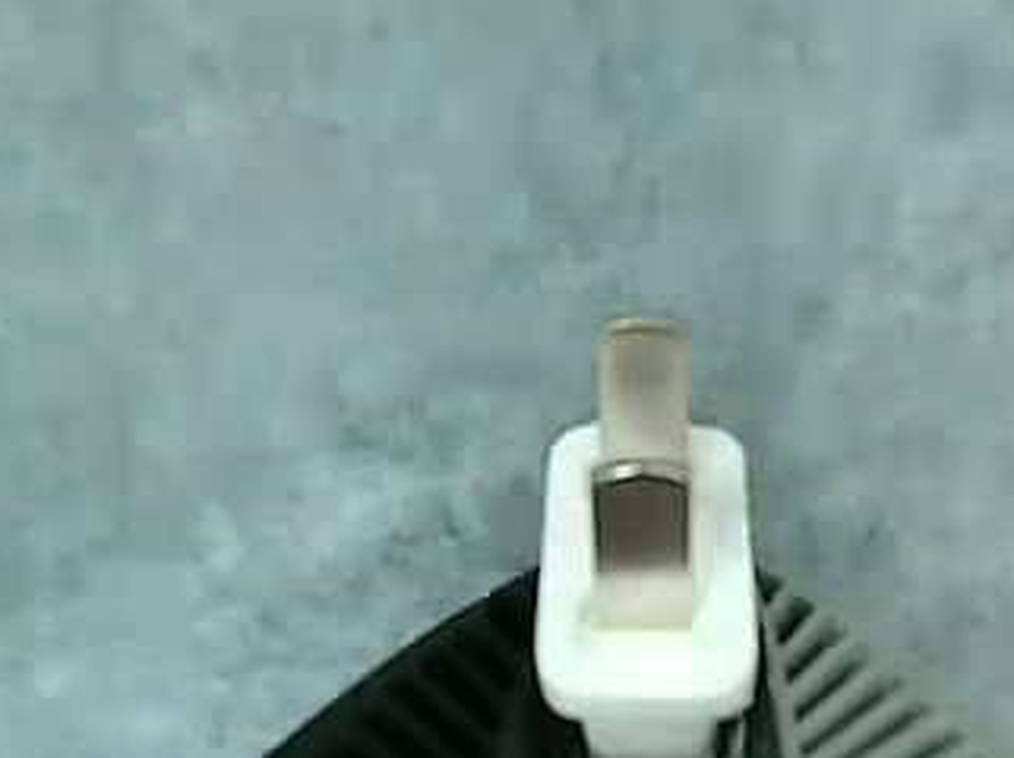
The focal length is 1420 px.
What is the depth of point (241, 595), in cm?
12.7
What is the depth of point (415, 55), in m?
0.101
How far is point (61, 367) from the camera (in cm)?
11.2
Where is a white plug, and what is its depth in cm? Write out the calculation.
Location: (645, 582)
Opposite edges: (541, 589), (753, 589)
Apparent size = 753 - 541 = 212 px
Real size ≈ 1.6 cm
Depth = focal length × real size / apparent size = 1420 × 1.6 / 212 = 10.7 cm
